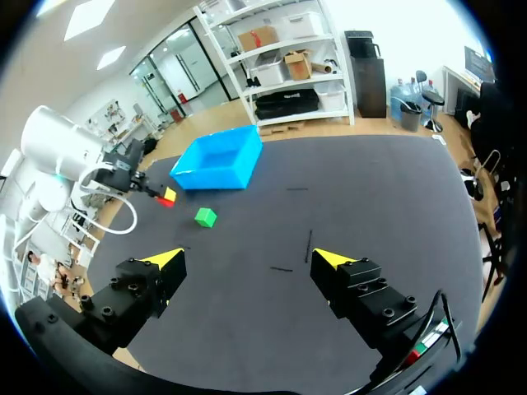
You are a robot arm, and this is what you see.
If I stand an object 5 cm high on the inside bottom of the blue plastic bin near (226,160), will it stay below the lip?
yes

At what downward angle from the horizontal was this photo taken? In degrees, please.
47 degrees

